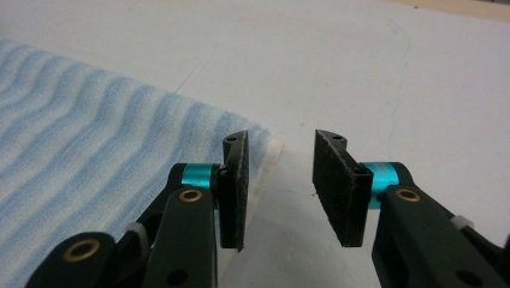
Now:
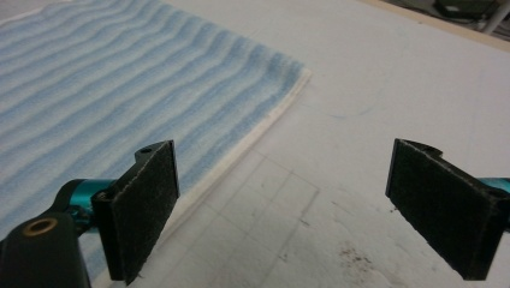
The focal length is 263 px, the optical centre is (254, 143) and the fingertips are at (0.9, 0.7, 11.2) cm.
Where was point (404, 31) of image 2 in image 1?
[399, 25]
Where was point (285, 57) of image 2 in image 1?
[238, 119]
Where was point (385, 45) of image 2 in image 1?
[379, 52]
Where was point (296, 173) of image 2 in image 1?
out of view
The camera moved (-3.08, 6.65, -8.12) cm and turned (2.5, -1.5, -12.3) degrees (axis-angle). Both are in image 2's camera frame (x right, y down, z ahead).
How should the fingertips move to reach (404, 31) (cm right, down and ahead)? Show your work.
Same point in image 1: (399, 25)
Lens distortion: small
Corrected for the turn = (399, 25) rotated by (-2.5, 1.5, 12.3) degrees = (426, 71)
Parallax in y = 71 - 31 = 40 px
Pixels from centre = 71 - 143 = -72 px
Depth = (focal length × move down - pixels from centre × move ahead) / parallax = (263 × 6.65 - (-72) × (-8.12)) / 40 = (1748.95 - 584.64) / 40 = 1164.31 / 40 = 29.1 cm
Right of the camera ≈ 16.9 cm
Down from the camera ≈ -12.5 cm
From the fingertips = (right, down, depth) - fingertips = (16.9, -12.5, 29.1) - (0.9, 0.7, 11.2) = (16.0, -13.2, 17.9) cm
Would the fingertips close on that exact spot? no
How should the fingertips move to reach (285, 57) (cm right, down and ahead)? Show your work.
Same point in image 1: (238, 119)
Lens distortion: small
Corrected for the turn = (238, 119) rotated by (-2.5, 1.5, 12.3) degrees = (249, 128)
Parallax in y = 128 - 57 = 71 px
Pixels from centre = 128 - 143 = -15 px
Depth = (focal length × move down - pixels from centre × move ahead) / parallax = (263 × 6.65 - (-15) × (-8.12)) / 71 = (1748.95 - 121.8) / 71 = 1627.15 / 71 = 22.9 cm
Right of the camera = (x - centre x) × depth / focal length = (285 - 254) × 22.9 / 263 = 2.7 cm
Down from the camera = (y - centre y) × depth / focal length = (57 - 143) × 22.9 / 263 = -7.5 cm
From the fingertips = (right, down, depth) - fingertips = (2.7, -7.5, 22.9) - (0.9, 0.7, 11.2) = (1.8, -8.2, 11.7) cm
Would the fingertips close on that exact spot? no
